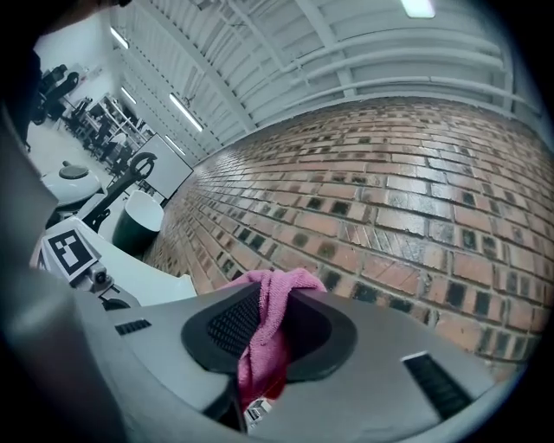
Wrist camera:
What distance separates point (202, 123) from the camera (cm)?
271.1cm

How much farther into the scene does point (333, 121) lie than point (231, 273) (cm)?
27.2cm

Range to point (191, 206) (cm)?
110.4cm

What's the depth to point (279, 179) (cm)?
55.9cm

